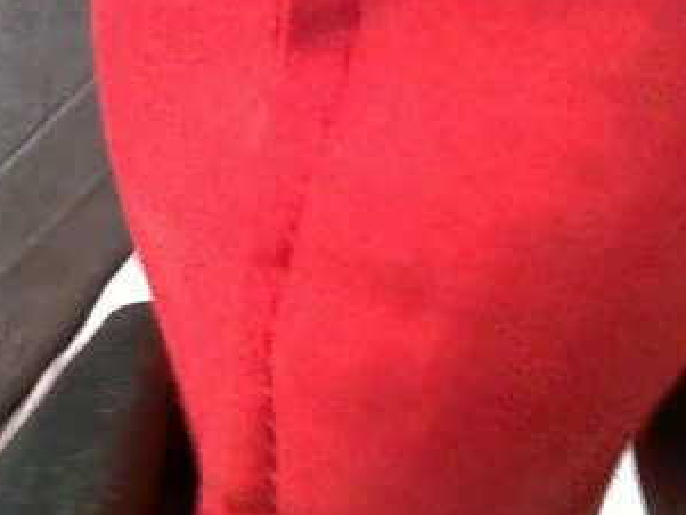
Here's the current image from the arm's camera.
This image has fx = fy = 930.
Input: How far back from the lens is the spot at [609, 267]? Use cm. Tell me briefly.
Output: About 5.8 cm.
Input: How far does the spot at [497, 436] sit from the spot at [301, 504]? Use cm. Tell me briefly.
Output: Roughly 1.4 cm.
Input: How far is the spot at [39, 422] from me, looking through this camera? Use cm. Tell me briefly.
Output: 6.7 cm or so.
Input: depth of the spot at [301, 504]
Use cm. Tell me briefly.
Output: The spot at [301, 504] sits about 6.4 cm away.
